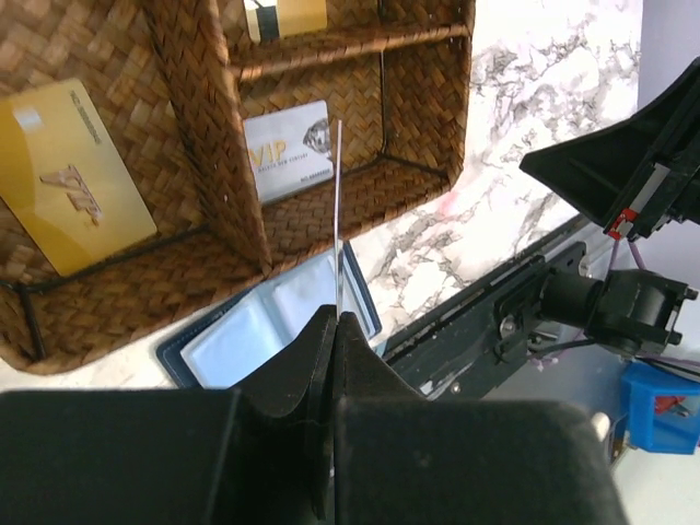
Report the 3D vector pointing from the gripper's fingertips to the tan credit card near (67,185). Axes: x right, y up, z backward. Units: cm. (-13.6, 6.0, -6.2)
